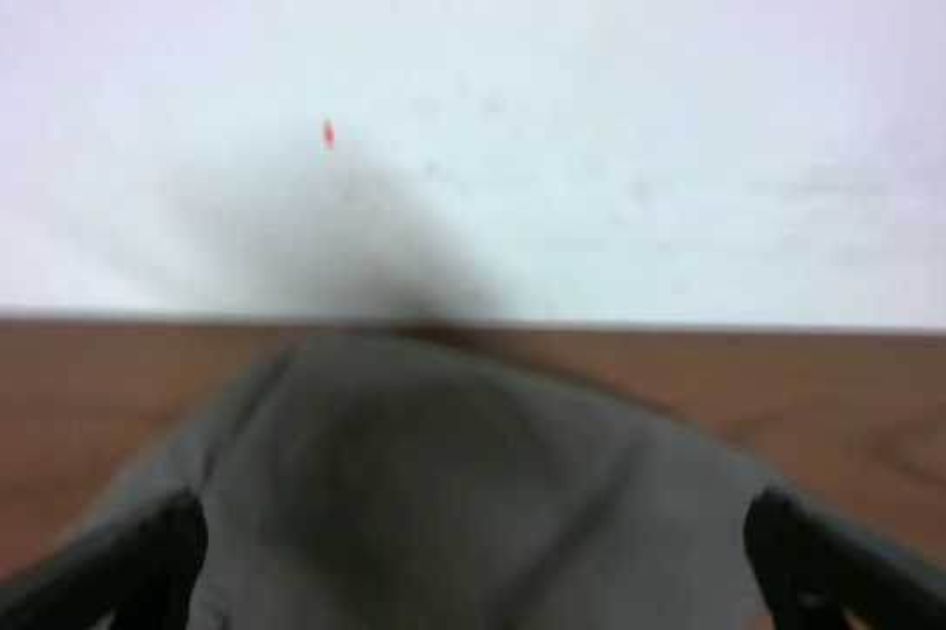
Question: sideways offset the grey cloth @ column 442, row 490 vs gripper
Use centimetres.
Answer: 2.0 centimetres to the left

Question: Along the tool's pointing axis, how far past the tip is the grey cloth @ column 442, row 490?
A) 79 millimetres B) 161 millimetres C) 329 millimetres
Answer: B)

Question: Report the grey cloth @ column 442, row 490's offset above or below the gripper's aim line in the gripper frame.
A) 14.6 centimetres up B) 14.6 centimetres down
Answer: B)

